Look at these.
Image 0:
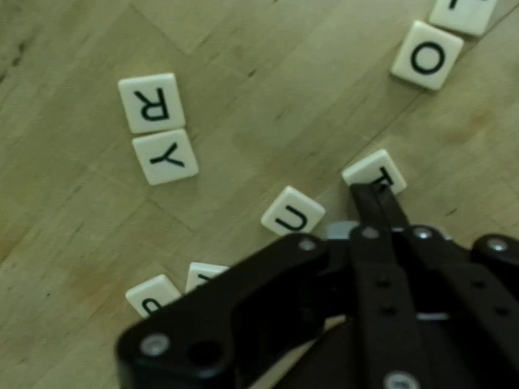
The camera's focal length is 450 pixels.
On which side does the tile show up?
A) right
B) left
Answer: A
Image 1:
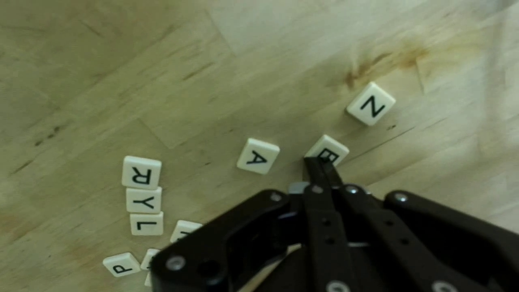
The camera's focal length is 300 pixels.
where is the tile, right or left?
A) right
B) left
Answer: A
